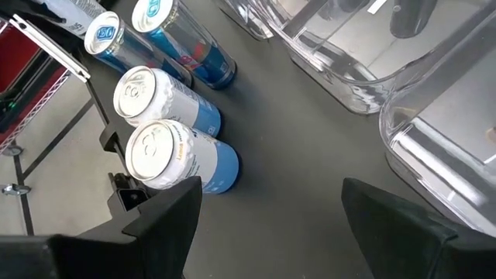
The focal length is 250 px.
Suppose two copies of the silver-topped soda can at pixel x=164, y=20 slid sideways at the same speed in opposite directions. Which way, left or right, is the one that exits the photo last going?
Right
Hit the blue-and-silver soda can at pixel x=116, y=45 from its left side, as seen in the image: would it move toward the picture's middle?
Yes
